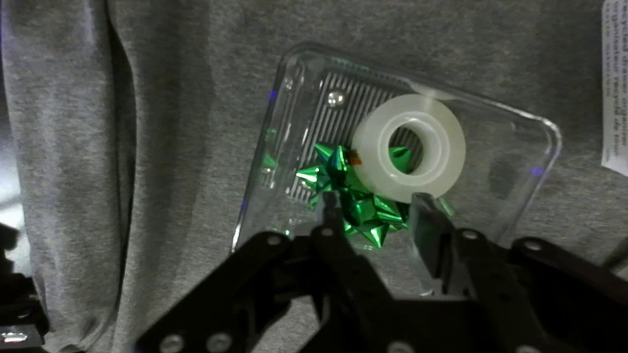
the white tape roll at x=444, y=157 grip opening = 5.8 centimeters.
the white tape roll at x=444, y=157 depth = 18.2 centimeters.
